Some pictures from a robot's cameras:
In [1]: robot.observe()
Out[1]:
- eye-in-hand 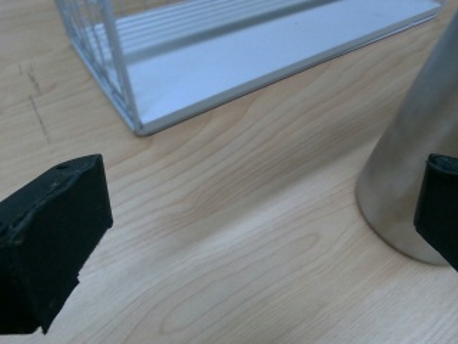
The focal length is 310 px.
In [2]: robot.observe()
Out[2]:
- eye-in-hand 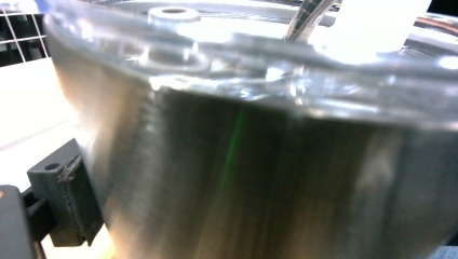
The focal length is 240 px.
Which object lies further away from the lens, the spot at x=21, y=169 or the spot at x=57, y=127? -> the spot at x=57, y=127
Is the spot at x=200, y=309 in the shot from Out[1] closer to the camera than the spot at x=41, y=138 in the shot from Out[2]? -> yep
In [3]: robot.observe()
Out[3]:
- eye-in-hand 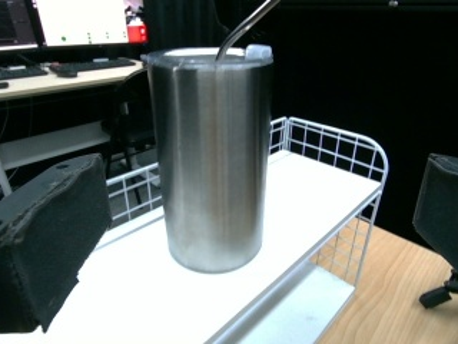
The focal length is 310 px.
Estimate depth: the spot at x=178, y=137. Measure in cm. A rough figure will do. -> roughly 20 cm
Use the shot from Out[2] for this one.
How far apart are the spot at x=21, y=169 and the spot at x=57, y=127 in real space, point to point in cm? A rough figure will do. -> roughly 6 cm
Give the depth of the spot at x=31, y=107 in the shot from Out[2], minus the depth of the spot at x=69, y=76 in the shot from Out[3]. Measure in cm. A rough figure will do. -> -124 cm
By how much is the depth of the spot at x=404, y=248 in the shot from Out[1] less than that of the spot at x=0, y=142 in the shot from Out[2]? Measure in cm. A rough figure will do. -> 3 cm
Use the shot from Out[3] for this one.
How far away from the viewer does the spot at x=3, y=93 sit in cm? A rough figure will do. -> roughly 127 cm
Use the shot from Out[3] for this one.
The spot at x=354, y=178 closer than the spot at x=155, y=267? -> nope
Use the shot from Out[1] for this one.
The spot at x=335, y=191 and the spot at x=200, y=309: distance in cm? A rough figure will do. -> roughly 12 cm
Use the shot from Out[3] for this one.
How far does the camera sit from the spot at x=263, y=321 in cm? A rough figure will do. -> roughly 42 cm
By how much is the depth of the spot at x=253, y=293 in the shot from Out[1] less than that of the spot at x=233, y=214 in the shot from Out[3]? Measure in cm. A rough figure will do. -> 5 cm
